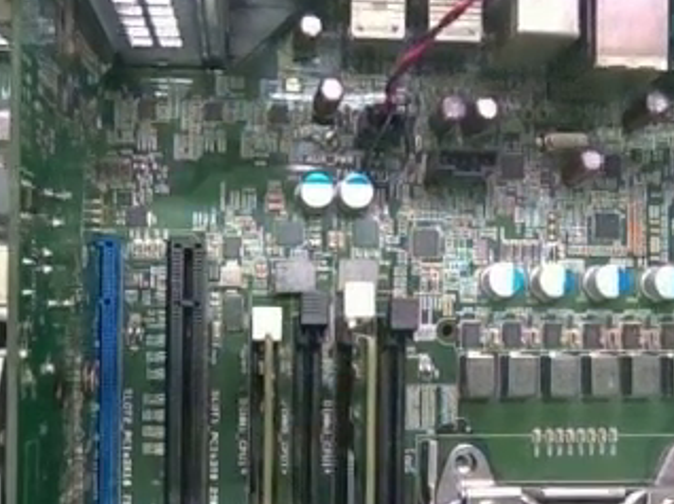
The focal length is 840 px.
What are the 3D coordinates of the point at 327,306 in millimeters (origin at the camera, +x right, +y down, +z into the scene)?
(-2, 12, 185)

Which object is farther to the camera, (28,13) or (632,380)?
(632,380)

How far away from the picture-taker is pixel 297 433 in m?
0.199

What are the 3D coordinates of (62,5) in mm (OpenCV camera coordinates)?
(-50, -44, 153)

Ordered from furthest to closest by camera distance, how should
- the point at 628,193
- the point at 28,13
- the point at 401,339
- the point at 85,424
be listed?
the point at 628,193 > the point at 401,339 > the point at 85,424 > the point at 28,13

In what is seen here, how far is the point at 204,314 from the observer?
19.8 centimetres

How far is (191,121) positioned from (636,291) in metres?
0.118

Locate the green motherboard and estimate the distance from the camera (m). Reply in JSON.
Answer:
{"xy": [535, 206], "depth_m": 0.211}

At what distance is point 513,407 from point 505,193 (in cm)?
5.3

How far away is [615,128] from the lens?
0.707ft

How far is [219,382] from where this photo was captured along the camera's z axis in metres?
0.199

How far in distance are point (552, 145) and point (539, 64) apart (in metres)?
0.020

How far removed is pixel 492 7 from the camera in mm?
198

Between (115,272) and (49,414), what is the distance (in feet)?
0.183

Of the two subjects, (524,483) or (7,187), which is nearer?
(7,187)

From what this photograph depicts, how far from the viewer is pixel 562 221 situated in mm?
212

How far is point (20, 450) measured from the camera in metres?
0.129

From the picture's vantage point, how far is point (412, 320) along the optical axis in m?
0.186
